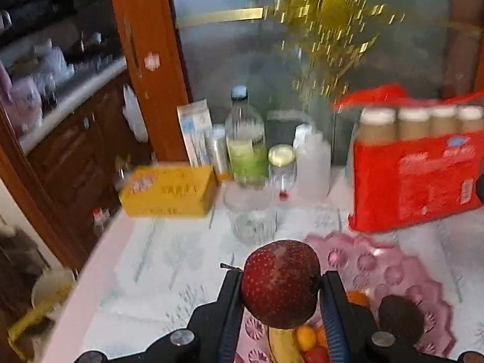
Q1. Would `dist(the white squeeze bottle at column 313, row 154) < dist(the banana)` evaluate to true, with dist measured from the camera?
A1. no

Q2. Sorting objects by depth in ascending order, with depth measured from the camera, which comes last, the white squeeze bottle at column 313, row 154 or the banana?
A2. the white squeeze bottle

